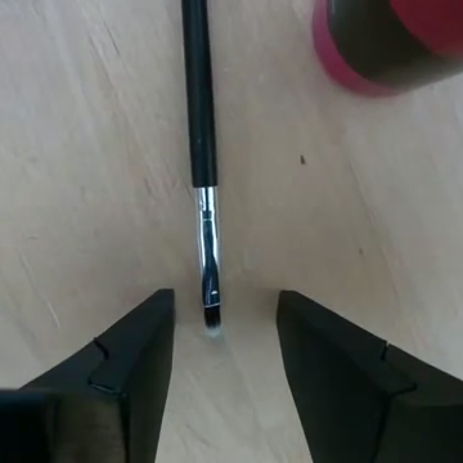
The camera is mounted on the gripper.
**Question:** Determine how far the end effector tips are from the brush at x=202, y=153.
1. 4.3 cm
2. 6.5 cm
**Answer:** 1

